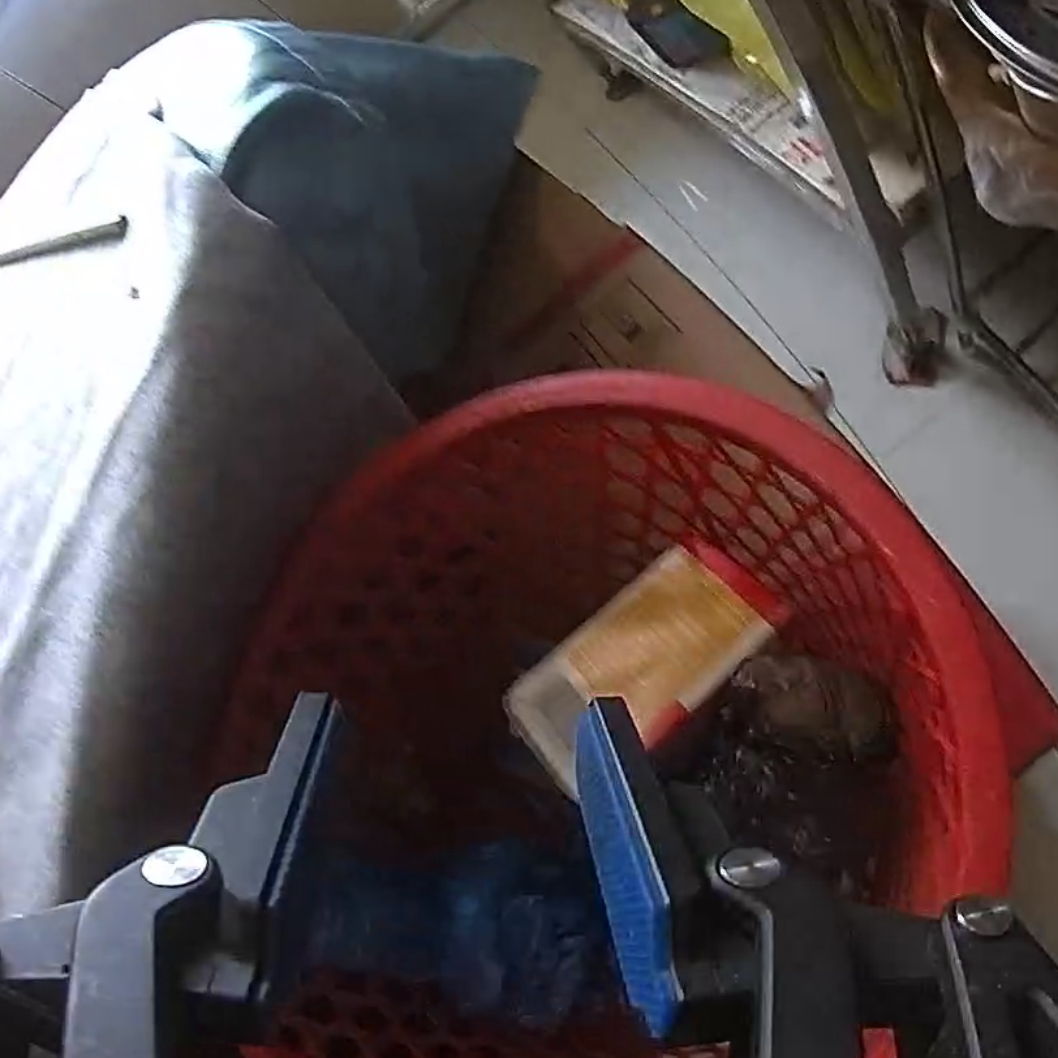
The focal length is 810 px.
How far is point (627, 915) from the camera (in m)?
0.080
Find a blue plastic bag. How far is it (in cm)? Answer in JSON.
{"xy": [477, 928], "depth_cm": 23.3}
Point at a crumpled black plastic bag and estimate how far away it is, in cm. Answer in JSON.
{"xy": [805, 719], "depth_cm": 19.6}
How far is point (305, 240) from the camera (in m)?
0.295
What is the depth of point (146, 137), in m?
0.341
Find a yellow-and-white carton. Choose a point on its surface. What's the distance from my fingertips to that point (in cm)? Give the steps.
Where the fingertips would meet: pixel (457, 726), depth ≈ 12.9 cm
Yellow-and-white carton: pixel (646, 643), depth ≈ 23.1 cm
Forward = object depth − fingertip depth = 23.1 − 12.9 = 10.2 cm
Right of the fingertips ≈ 5.7 cm
Down from the fingertips ≈ 0.4 cm
Distance = √(forward² + right² + down²) = √(10.2² + 5.7² + 0.4²) = 11.7 cm
